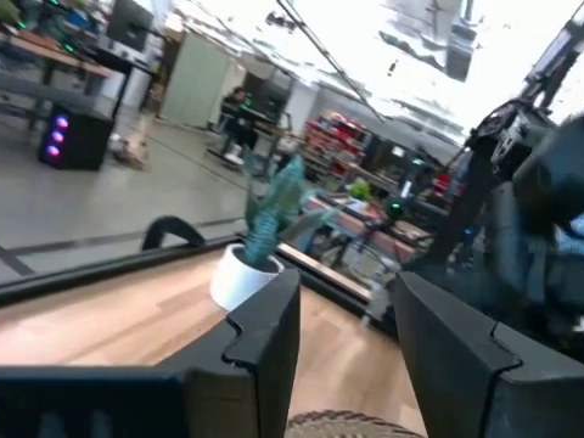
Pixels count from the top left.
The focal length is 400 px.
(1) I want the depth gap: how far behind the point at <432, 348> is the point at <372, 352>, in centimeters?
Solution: 56.8 cm
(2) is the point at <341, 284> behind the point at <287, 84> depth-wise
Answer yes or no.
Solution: no
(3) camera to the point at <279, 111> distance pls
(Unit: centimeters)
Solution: 509.4 cm
